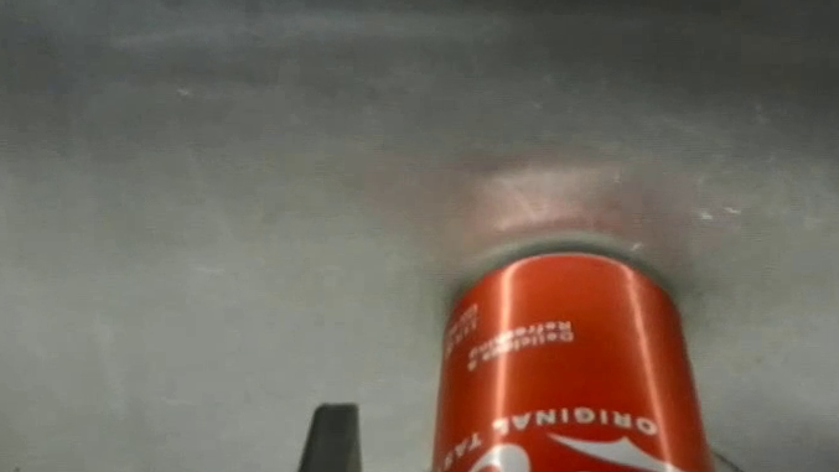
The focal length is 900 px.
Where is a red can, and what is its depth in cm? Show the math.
Pixel: (566, 428)
Edge pixels: (432, 457), (704, 434)
Span in the image = sqrt((704 - 432)^2 + (457 - 434)^2) = 273 px
True span: about 5.2 cm
Depth = focal length * true span / span in the image = 900 * 5.2 / 273 = 17.1 cm
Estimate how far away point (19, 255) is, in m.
0.205
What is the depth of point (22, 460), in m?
0.240
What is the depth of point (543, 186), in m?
0.193
